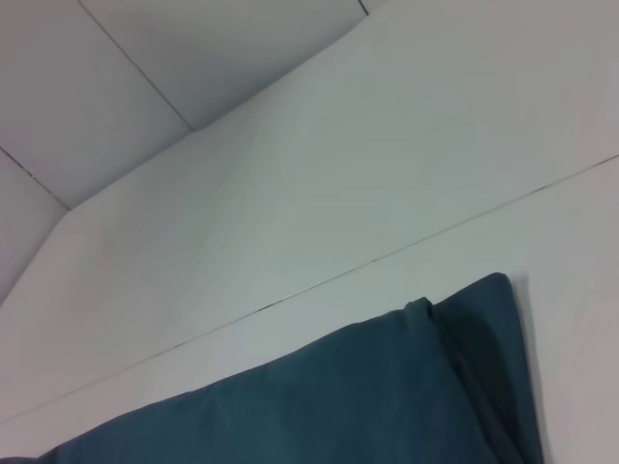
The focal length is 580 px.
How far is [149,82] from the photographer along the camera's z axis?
1032 millimetres

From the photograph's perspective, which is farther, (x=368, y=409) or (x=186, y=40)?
(x=186, y=40)

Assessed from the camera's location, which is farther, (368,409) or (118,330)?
(118,330)

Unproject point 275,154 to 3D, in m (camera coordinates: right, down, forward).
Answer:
(-0.052, -0.106, 0.771)

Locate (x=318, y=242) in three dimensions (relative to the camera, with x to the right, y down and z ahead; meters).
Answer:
(0.003, 0.007, 0.547)

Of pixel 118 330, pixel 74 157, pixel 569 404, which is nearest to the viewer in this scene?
pixel 569 404

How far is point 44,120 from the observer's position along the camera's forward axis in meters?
1.126

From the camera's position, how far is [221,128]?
3.303 ft

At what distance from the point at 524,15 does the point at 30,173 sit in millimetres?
1014

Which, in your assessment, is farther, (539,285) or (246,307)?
(246,307)

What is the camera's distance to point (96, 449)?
0.533 metres

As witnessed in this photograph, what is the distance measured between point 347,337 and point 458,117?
25.6 centimetres

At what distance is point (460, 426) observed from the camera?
0.313 metres

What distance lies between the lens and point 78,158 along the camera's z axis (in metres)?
1.173

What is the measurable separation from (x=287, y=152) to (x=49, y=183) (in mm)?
707

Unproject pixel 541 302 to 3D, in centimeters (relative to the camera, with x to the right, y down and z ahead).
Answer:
(13.2, 3.9, 34.4)

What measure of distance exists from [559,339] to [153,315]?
0.461m

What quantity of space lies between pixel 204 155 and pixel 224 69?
0.156 meters

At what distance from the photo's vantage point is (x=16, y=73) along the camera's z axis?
1.067m

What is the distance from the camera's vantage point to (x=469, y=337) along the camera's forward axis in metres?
0.351

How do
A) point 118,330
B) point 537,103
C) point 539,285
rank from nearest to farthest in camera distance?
point 539,285 < point 537,103 < point 118,330

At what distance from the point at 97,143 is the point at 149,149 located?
0.105 m

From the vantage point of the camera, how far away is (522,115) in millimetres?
490
